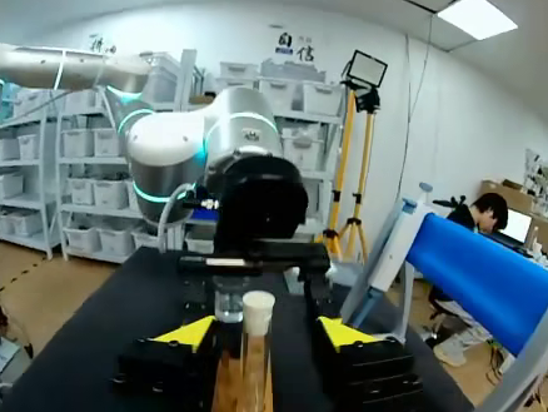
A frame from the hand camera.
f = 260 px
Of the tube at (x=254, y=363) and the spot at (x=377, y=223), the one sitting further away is the spot at (x=377, y=223).
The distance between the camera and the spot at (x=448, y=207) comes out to 2.0 metres.
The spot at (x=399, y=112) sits 2.3 metres from the camera.
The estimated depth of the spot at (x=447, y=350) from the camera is 1.2 metres.
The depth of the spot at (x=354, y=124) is 2.3 metres.
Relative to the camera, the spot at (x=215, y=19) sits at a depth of 2.1 metres.
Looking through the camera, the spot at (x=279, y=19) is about 2.1 metres away.
